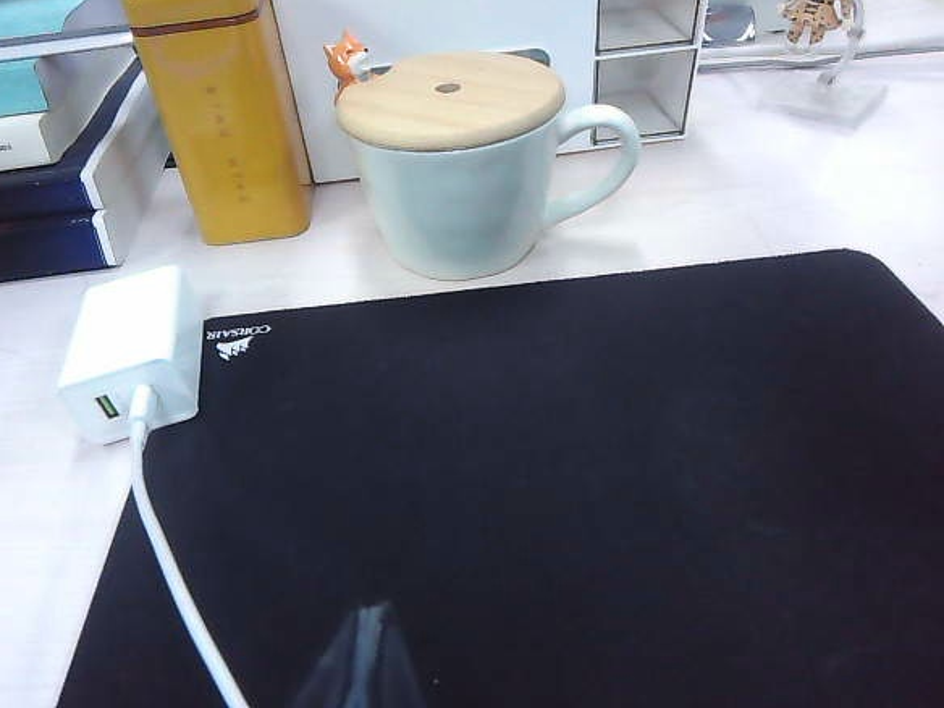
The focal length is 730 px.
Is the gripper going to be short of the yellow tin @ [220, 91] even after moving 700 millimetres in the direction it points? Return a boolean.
False
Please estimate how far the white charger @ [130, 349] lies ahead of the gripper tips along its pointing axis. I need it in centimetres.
About 17.4 centimetres.
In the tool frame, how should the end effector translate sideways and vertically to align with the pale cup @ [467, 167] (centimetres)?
Go 1.7 centimetres to the right and 2.6 centimetres down.
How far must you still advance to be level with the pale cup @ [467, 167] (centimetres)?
Around 23.6 centimetres forward.
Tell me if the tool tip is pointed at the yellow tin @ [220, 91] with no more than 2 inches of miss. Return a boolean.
False
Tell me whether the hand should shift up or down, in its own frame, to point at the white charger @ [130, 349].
It's down.
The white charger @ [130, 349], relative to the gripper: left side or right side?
From what I can see, left.
